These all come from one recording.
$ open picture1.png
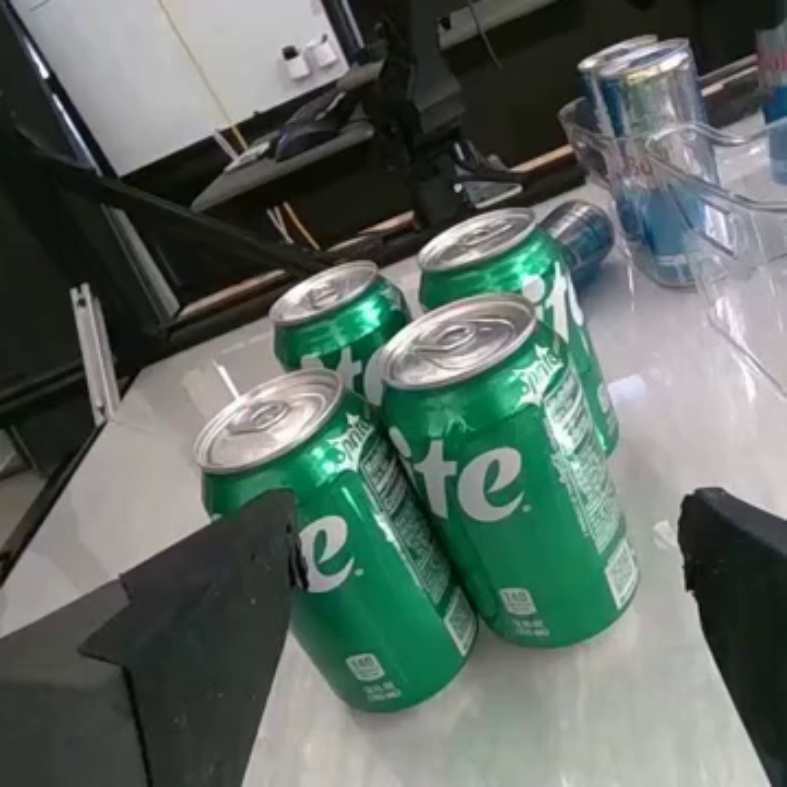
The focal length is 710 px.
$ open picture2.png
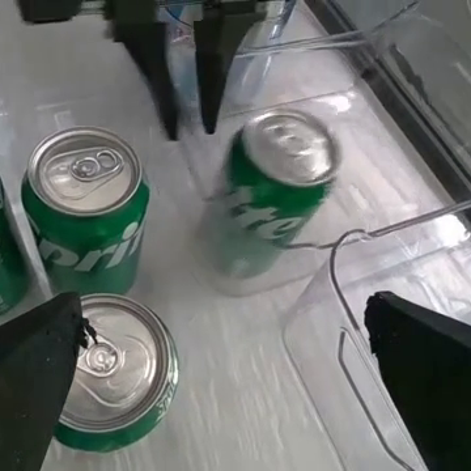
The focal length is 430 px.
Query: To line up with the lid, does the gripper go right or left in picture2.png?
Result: left
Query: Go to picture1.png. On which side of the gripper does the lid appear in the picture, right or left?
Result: left
